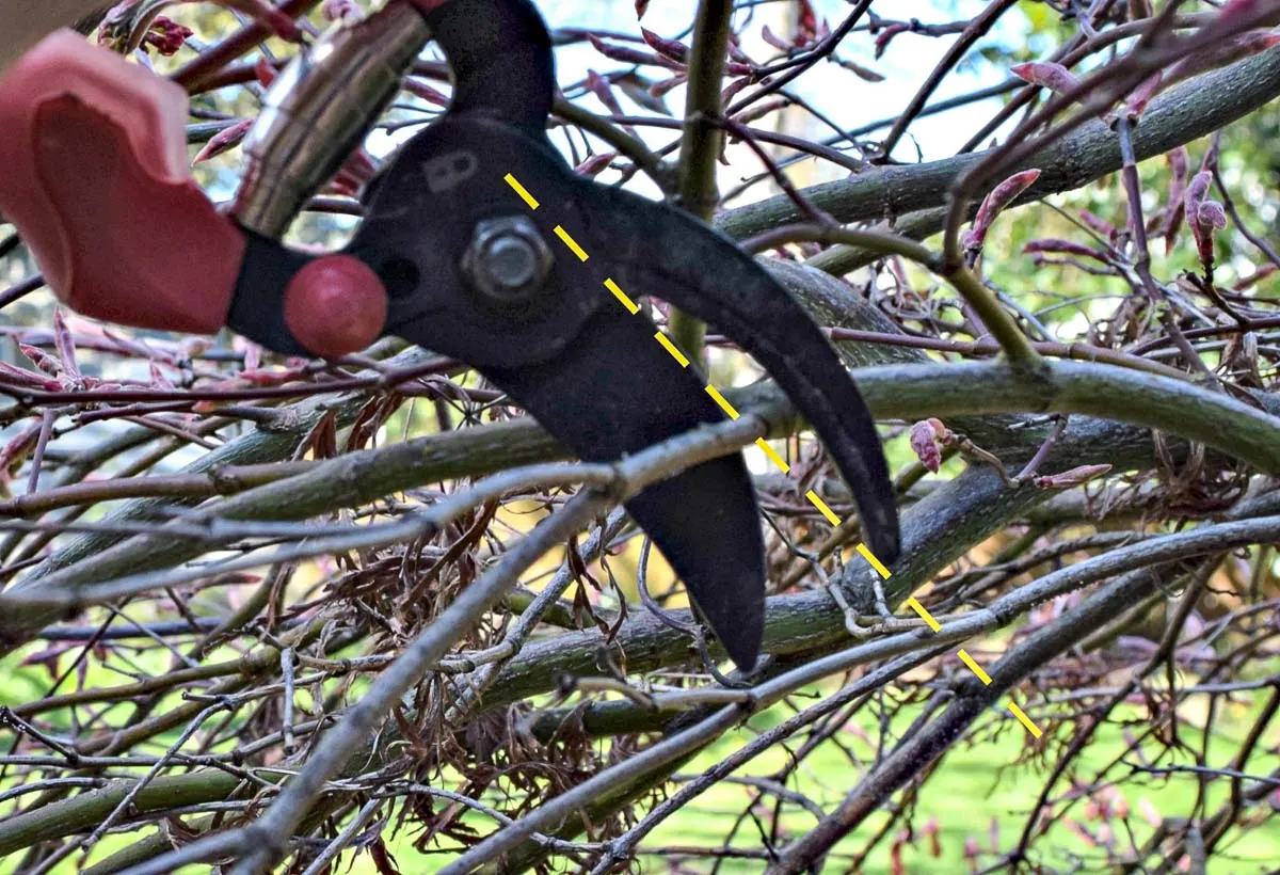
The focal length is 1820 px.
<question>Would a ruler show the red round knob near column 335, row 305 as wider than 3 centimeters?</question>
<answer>no</answer>
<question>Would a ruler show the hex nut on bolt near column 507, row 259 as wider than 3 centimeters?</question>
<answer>no</answer>
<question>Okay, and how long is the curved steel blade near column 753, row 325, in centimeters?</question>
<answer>7.3 centimeters</answer>
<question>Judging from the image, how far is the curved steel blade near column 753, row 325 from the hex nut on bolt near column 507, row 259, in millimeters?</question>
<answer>38 millimeters</answer>
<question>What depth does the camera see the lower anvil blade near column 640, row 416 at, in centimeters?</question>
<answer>28.6 centimeters</answer>
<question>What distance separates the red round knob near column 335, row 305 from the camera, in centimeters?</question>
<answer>26.9 centimeters</answer>
